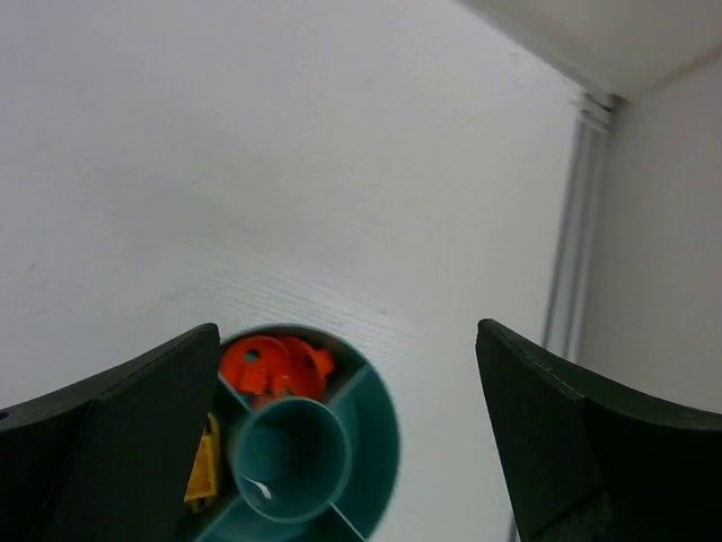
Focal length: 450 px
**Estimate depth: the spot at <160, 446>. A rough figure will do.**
11 cm

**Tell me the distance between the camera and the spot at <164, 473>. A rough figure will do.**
11 cm

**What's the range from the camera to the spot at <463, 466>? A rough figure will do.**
40 cm

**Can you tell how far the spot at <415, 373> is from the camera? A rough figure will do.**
40 cm

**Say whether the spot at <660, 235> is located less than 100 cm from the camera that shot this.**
yes

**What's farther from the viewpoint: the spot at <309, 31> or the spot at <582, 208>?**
the spot at <582, 208>

